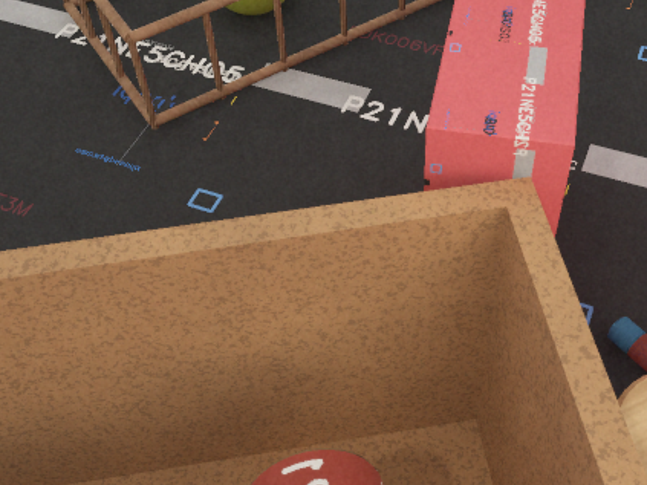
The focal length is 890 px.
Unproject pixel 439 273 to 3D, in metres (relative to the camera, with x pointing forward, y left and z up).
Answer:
(0.353, -0.046, -0.012)

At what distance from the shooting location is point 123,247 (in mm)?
325

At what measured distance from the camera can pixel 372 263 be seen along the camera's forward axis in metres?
0.342

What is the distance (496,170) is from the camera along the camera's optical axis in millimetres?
337

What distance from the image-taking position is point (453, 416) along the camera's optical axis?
0.451 m

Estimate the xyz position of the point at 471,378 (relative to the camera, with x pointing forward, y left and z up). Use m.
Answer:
(0.423, -0.070, -0.064)

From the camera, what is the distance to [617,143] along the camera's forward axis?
0.574 meters

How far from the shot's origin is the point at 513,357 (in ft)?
1.154

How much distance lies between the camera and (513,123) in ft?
1.069

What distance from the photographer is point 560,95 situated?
0.333 meters

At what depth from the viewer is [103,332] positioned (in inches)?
13.92

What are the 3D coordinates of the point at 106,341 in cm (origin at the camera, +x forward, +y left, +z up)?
(35.9, 8.6, -3.9)
